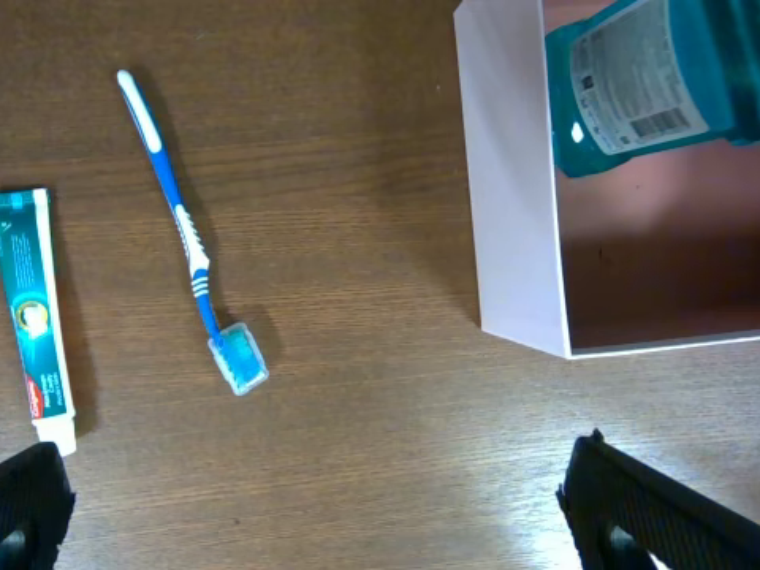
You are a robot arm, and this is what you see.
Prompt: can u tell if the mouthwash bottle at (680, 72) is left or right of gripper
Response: For the mouthwash bottle at (680, 72), it's right.

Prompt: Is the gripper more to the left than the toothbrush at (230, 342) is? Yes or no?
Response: No

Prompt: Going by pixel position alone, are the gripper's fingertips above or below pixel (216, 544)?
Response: In the picture, the gripper's fingertips are above pixel (216, 544).

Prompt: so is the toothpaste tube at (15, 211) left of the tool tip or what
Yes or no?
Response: Yes

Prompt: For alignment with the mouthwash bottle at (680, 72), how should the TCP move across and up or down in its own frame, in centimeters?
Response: It's 13.1 centimeters right and 6.1 centimeters up.

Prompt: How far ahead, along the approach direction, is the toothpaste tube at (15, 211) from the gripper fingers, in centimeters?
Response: 19.4 centimeters.

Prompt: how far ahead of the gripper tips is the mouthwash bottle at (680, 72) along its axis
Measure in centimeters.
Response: 12.9 centimeters forward.

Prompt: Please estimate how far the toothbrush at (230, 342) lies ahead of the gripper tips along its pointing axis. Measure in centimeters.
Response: 17.5 centimeters or so.

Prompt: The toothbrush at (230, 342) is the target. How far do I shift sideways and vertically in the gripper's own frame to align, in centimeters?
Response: It's 5.0 centimeters left and 8.4 centimeters down.

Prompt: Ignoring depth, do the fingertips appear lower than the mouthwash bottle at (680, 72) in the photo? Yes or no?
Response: Yes.

